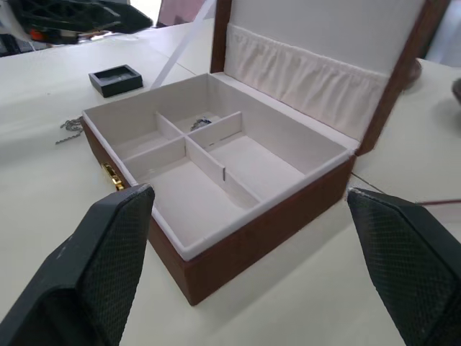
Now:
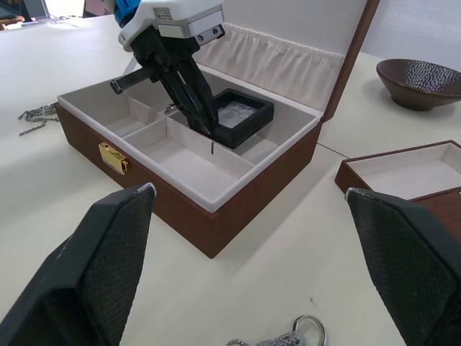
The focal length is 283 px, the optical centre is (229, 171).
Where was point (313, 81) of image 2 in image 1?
[351, 105]
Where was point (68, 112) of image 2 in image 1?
[88, 128]
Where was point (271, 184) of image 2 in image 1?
[278, 227]
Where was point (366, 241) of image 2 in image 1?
on the gripper
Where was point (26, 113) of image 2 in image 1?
[67, 122]
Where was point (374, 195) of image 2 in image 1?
on the gripper
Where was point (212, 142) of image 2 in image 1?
[224, 168]
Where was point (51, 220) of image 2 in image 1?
[53, 235]
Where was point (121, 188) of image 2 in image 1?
hidden
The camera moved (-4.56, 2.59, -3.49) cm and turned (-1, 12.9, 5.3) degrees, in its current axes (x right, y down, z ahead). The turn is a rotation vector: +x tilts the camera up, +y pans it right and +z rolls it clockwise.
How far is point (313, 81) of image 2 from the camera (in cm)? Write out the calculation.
Match in image 1: (351, 105)
Lens distortion: small
With the camera's turn undone = (351, 105) rotated by (1, -12.9, -5.3) degrees = (275, 97)
Disparity in x = 275 - 313 = -38 px
Pixels from centre = 275 - 229 = 46 px
Depth = (focal length × move right - pixels from centre × move ahead) / disparity = (283 × (-4.56) - 46 × (-3.49)) / (-38) = (-1290.48 - (-160.54)) / (-38) = -1129.94 / (-38) = 29.7 cm
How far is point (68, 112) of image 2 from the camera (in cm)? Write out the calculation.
Match in image 1: (88, 128)
Lens distortion: small
With the camera's turn undone = (88, 128) rotated by (1, -12.9, -5.3) degrees = (-8, 134)
Disparity in x = -8 - 68 = -76 px
Pixels from centre = -8 - 229 = -237 px
Depth = (focal length × move right - pixels from centre × move ahead) / disparity = (283 × (-4.56) - (-237) × (-3.49)) / (-76) = (-1290.48 - 827.13) / (-76) = -2117.61 / (-76) = 27.9 cm
